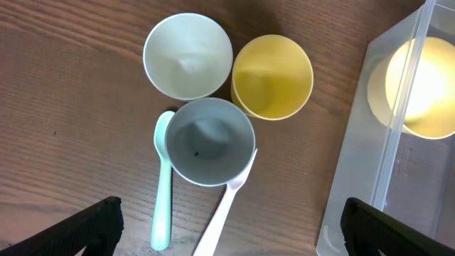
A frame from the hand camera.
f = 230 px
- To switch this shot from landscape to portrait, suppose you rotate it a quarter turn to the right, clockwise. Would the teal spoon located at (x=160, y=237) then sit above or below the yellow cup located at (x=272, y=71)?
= above
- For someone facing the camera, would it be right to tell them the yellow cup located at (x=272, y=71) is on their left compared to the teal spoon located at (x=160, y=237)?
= yes
